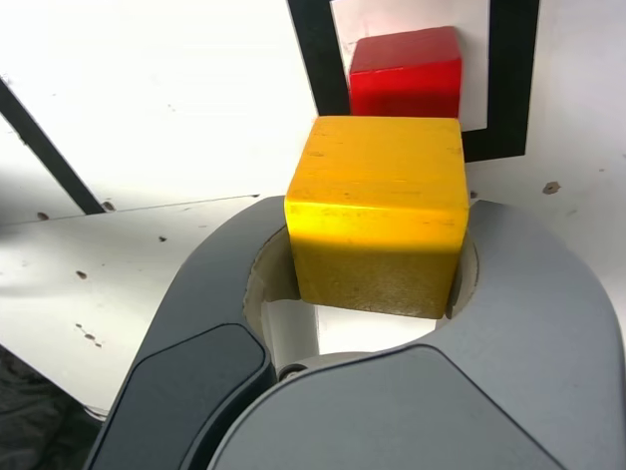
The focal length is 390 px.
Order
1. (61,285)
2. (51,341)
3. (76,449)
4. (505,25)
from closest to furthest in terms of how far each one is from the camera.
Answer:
(505,25), (61,285), (51,341), (76,449)

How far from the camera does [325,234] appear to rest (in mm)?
93

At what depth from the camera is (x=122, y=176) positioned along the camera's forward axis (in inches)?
9.74

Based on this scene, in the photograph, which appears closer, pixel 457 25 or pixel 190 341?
pixel 190 341

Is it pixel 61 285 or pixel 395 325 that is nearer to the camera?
pixel 395 325

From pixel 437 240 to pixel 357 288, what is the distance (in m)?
0.026

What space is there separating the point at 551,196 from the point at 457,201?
0.156 meters

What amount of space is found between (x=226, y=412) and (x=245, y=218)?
0.055 m

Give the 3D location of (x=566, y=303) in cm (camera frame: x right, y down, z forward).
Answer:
(4.5, 1.2, 6.8)

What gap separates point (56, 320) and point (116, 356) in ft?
0.248

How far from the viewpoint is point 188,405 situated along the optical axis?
6.3cm

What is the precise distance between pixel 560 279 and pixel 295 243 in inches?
2.24

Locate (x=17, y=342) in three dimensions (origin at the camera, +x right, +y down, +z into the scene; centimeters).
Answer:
(-36.0, 13.1, 46.4)

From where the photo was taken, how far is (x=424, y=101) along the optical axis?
0.143 meters

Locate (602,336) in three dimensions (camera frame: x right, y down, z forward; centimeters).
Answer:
(4.7, 1.6, 6.2)

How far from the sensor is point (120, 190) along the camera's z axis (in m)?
0.257

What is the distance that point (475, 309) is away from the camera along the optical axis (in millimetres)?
69

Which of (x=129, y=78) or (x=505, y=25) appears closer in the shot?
(x=505, y=25)

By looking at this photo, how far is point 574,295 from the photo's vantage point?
0.070 metres

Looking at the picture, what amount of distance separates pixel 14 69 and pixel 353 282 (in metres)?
0.227

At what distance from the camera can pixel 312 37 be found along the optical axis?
172 millimetres

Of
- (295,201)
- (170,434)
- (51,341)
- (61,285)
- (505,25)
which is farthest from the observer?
(51,341)

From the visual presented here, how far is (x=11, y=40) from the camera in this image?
196 millimetres
